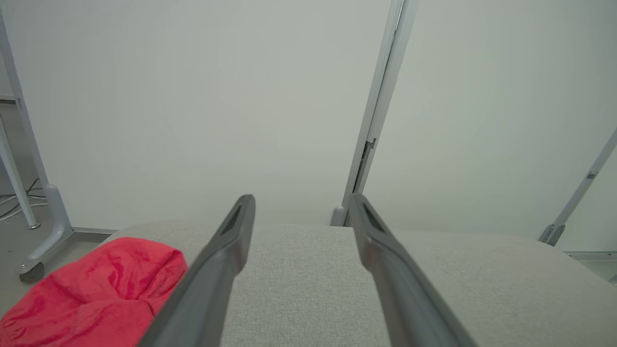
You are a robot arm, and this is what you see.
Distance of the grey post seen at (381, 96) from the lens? Approx. 69.9 centimetres
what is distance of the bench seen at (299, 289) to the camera Approx. 34.6 centimetres
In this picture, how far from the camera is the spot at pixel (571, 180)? Approx. 91.0 centimetres
